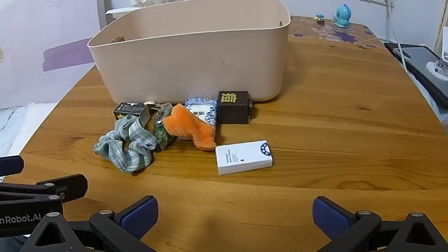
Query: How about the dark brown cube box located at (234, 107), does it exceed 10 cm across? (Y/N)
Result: N
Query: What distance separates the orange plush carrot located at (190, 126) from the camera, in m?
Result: 0.247 m
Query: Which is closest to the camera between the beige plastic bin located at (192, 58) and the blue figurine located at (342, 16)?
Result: the beige plastic bin
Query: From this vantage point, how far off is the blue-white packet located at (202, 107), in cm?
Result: 31.3 cm
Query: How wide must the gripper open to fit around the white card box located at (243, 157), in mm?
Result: 33 mm
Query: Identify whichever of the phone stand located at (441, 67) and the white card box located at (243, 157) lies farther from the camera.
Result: the phone stand
